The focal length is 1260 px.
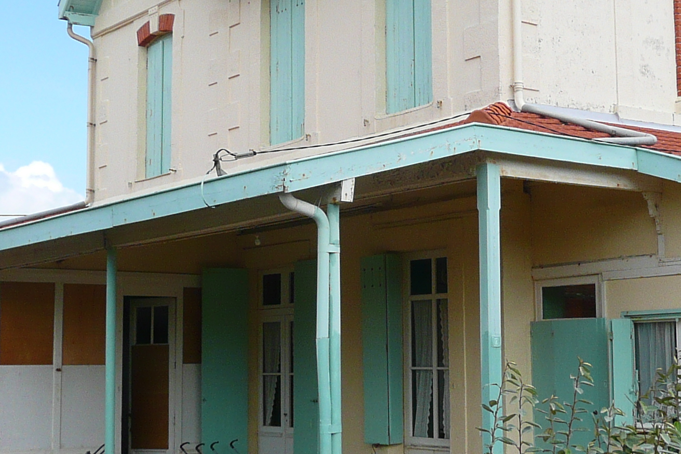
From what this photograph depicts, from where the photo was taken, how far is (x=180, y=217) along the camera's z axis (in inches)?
409

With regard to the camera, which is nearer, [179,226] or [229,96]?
[179,226]

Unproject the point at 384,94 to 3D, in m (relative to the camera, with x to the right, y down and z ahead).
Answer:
(0.39, -1.19, 11.21)

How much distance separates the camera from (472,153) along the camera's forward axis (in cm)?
823

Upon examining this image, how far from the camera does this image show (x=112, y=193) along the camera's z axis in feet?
50.7

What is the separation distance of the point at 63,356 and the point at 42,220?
3.72m

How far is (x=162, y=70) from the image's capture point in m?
14.8

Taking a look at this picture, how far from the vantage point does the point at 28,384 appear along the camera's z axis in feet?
48.0

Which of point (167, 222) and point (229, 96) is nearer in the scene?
point (167, 222)

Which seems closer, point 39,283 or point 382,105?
point 382,105

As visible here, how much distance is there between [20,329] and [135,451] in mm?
2012

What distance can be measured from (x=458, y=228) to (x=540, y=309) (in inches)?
45.7

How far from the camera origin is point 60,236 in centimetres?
1102

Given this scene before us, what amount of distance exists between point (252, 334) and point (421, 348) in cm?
320

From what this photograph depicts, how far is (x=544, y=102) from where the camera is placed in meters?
10.1

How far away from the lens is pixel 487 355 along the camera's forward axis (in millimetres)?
8240

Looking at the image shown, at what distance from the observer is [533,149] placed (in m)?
8.29

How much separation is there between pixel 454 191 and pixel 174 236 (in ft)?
8.03

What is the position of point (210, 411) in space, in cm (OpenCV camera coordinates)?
(-140, 201, 1397)

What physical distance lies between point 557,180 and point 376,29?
3.13 m

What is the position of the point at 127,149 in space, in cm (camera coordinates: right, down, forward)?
(-253, -94, 1522)
